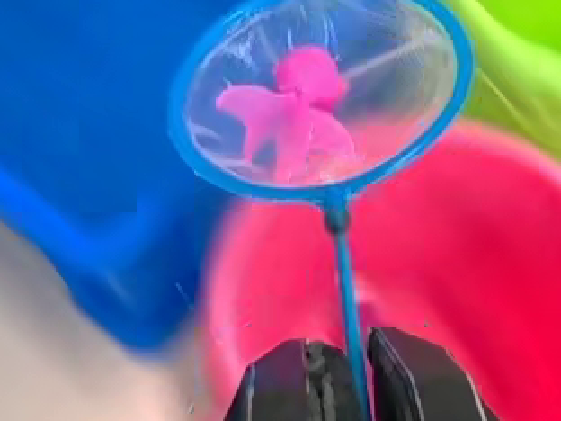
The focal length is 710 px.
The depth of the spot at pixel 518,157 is 203 mm.
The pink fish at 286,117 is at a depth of 177 mm.
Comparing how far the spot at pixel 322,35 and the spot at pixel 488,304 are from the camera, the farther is the spot at pixel 488,304.
